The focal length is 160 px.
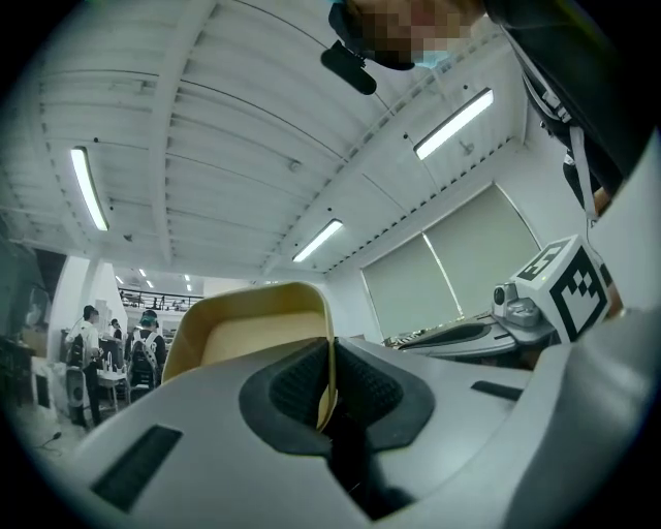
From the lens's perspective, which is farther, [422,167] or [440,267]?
[440,267]

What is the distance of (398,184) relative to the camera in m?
2.250

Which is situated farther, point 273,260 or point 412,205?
point 273,260

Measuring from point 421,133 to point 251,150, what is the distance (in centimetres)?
212.2

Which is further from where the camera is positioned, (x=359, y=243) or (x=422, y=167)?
(x=359, y=243)

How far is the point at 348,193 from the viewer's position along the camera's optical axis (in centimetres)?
229.1

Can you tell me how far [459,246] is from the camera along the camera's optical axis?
113.60 inches

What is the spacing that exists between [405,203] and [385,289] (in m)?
2.327

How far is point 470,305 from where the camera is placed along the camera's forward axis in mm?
2619

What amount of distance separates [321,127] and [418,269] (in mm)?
3498

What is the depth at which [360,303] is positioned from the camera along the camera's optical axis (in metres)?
4.516

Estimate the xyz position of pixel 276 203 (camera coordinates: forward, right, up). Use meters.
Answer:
(2.198, -0.812, 0.901)

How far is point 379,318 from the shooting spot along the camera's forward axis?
13.388 ft

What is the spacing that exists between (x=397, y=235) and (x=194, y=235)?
4299 mm

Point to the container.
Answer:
(242,335)

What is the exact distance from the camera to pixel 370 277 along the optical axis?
4.399 metres

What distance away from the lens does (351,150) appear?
1.680 m

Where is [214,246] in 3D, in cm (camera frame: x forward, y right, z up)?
(269.3, -231.6, 32.4)
